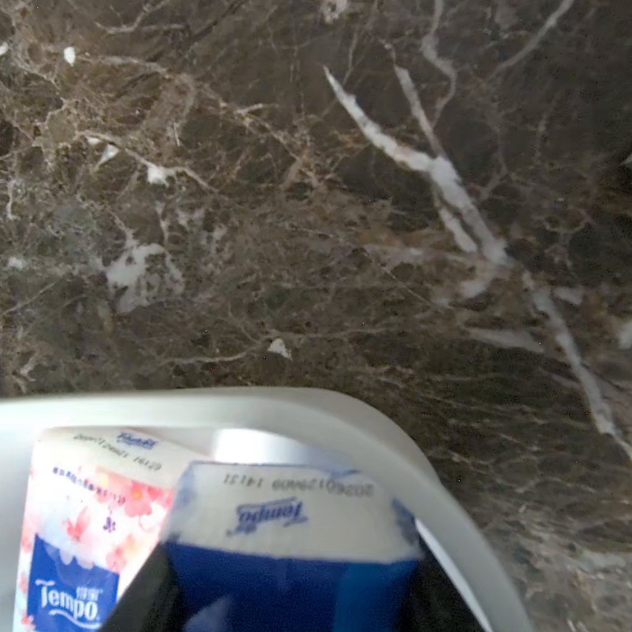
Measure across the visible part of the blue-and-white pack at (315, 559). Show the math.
True size: about 3.9 cm
Edge pixels: (169, 559), (419, 559)
Size in the image = 419 - 169 = 250 px
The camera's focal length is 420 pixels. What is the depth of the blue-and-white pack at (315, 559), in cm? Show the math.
Depth = focal length * true size / size in the image = 420 * 3.9 / 250 = 6.6 cm
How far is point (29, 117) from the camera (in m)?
0.171
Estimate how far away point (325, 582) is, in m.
0.063
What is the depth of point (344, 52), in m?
0.134
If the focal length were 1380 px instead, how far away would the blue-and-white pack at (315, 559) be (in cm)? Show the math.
Depth = focal length * true size / size in the image = 1380 * 3.9 / 250 = 21.5 cm
